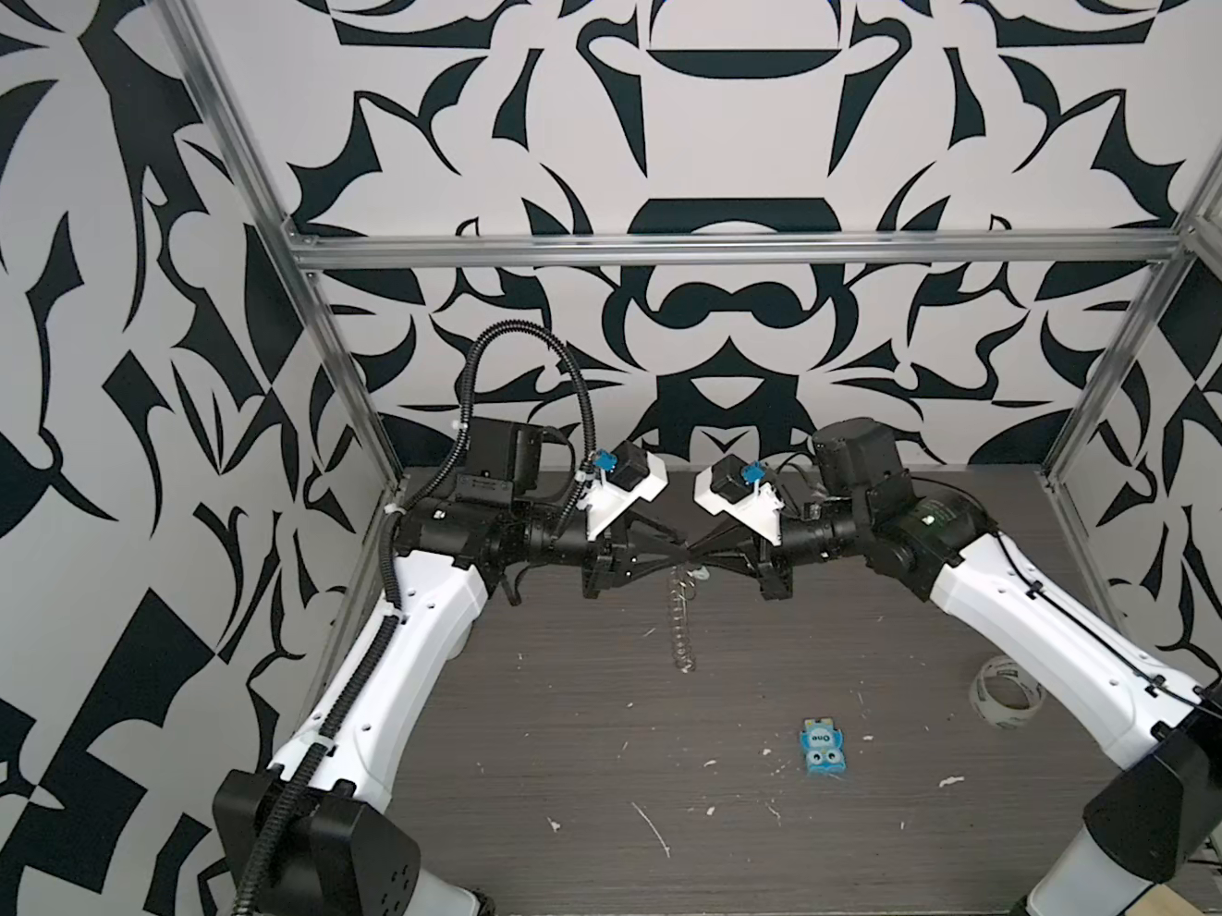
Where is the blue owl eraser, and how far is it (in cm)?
(824, 746), 89.9 cm
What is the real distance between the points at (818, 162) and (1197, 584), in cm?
74.3
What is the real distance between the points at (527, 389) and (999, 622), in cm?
84.9
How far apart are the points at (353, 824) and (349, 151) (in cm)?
82.0
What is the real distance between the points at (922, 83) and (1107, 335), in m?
0.495
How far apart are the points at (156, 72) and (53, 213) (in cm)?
23.4
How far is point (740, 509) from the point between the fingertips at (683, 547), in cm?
10.3
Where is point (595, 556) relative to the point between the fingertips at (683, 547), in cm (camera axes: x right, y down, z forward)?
-7.5, 0.7, -8.6
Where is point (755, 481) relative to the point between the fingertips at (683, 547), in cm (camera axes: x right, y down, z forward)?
6.4, -5.8, -9.0
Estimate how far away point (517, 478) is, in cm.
60.9
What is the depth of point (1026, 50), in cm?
78.0
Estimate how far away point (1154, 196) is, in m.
0.916
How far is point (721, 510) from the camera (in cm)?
61.8
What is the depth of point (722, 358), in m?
1.104
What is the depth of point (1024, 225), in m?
0.945
